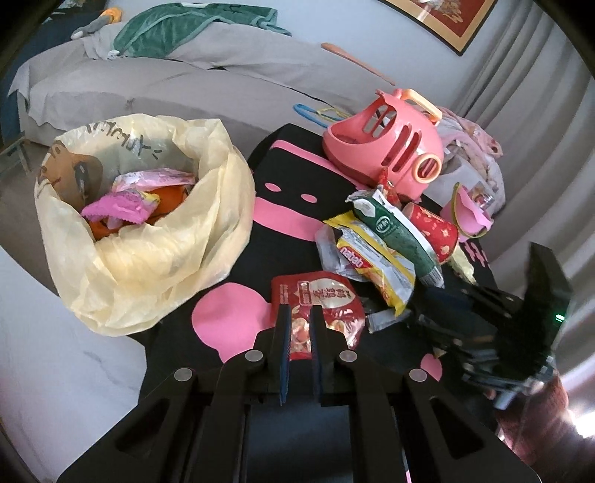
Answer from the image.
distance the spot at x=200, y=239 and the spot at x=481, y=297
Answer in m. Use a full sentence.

Measured point to point, the spot at x=200, y=239 and the spot at x=481, y=297 are 0.28 m apart.

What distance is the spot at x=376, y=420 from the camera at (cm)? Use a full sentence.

The spot at x=376, y=420 sits 4 cm from the camera.

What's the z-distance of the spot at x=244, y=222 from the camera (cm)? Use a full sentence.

In this image, the depth of the spot at x=244, y=222 is roughly 18 cm.

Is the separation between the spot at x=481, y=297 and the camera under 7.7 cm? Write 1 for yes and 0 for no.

0

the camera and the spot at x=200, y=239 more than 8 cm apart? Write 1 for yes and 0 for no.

1

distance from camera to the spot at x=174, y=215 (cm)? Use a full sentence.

Measured from the camera, the spot at x=174, y=215 is 17 cm away.

